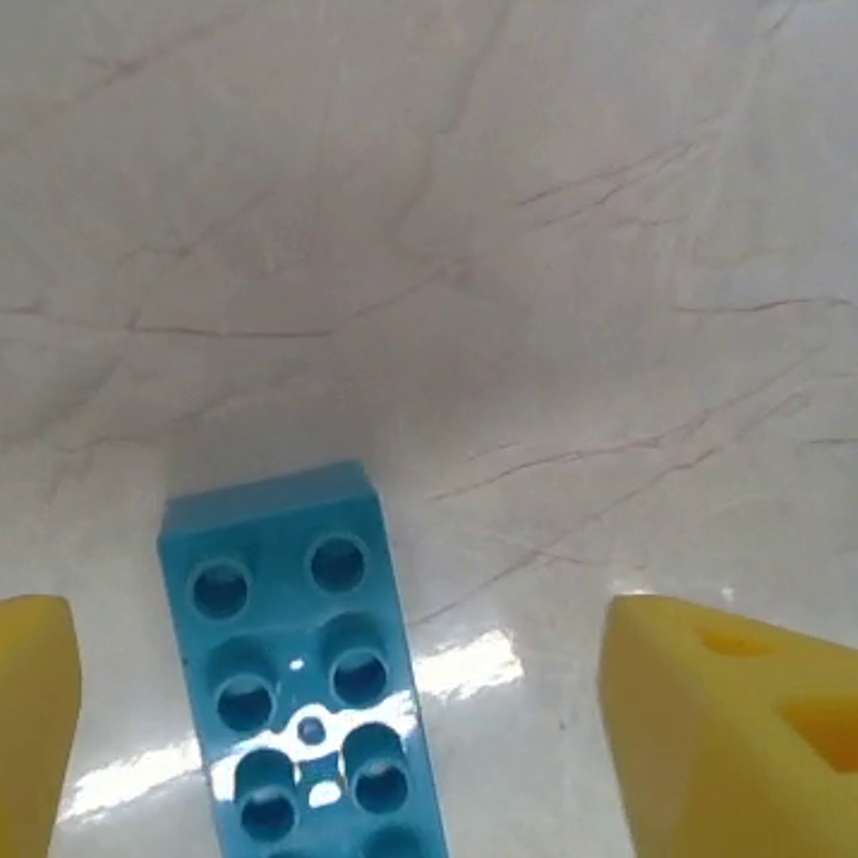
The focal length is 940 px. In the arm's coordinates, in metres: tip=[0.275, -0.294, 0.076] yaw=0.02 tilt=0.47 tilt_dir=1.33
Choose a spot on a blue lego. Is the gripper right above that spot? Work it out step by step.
Blue lego: at (279, 564)
Going straight down, the gripper lands at: (301, 545)
Error right in the image ≈ -0.003 m
Error up in the image ≈ -0.002 m
Image right, in the arm's axes = (cos(yaw), sin(yaw)) = (cos(0.02), sin(0.02)) = (1.000, 0.020)
Image up, in the arm's axes = (-sin(yaw), cos(yaw)) = (-0.020, 1.000)
Move = error right · image right + error up · image up = -0.003 · (1.000, 0.020) + (-0.002) · (-0.020, 1.000) = (-0.003, -0.002) m
Goal = tip + move = (0.275, -0.294) + (-0.003, -0.002) = (0.272, -0.296) m
Distance to move = √((-0.003)² + (-0.002)²) = 0.004 m
Lined up (within 0.02 m)? 0.004 < 0.02, so yes
